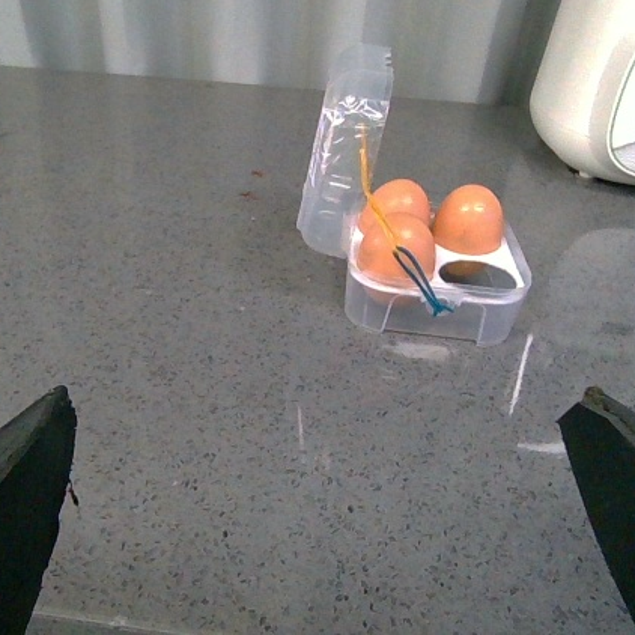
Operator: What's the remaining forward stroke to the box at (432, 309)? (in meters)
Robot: 0.185 meters
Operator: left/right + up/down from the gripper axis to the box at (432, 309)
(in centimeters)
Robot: right: 7.8 centimeters / down: 9.8 centimeters
